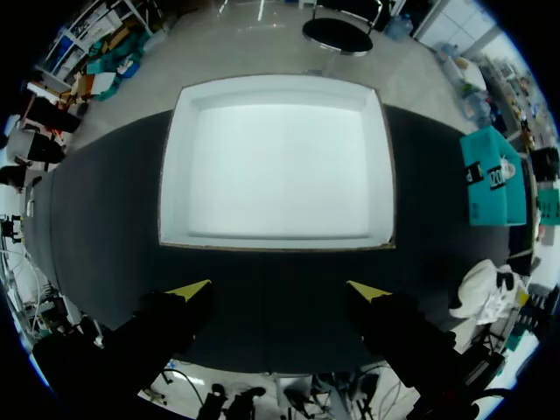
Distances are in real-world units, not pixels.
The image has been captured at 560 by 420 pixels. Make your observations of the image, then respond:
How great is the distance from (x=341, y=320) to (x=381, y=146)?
1.207 feet

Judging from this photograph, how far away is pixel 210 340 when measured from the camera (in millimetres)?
352

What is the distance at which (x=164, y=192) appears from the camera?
0.839 ft

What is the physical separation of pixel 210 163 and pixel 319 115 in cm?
25.3

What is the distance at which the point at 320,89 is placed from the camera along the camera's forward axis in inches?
11.36

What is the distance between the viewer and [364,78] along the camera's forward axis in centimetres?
46.0

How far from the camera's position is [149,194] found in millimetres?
356

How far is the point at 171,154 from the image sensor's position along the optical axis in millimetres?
266

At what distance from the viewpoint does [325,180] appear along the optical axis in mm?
352

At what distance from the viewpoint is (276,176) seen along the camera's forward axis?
35.3 cm

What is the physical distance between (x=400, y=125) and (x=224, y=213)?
466 millimetres

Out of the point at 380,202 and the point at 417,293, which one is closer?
the point at 380,202

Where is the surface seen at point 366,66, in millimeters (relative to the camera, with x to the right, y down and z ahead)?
(313, -541, 459)

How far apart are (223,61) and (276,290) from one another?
2.389ft

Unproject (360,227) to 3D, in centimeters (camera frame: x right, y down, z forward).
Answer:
(16.3, 2.5, 35.0)

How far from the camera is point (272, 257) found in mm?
351

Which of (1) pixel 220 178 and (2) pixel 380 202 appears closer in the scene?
(2) pixel 380 202

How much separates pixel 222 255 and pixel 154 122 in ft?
1.286

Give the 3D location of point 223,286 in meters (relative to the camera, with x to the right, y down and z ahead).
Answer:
(-0.119, 0.150, 0.352)

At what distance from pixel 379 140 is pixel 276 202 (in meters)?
0.227
